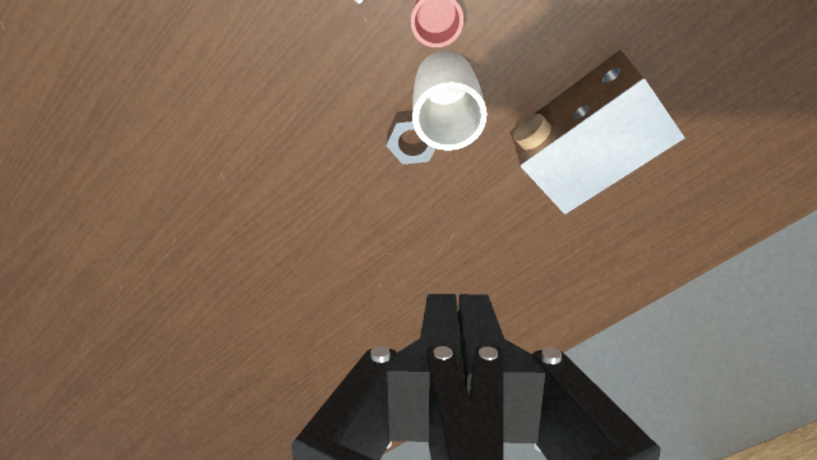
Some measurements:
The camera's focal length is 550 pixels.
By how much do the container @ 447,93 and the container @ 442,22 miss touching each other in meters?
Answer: 0.009
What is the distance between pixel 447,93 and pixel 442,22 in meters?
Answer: 0.056
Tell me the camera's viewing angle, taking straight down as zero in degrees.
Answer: 38
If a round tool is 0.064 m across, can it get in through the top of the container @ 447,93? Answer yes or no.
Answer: no
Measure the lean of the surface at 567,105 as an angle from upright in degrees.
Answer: 0
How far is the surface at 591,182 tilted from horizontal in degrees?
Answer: 0
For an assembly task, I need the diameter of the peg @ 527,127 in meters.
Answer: 0.028
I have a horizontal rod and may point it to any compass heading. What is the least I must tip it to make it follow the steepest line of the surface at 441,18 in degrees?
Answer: 0
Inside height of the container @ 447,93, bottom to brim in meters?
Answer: 0.062
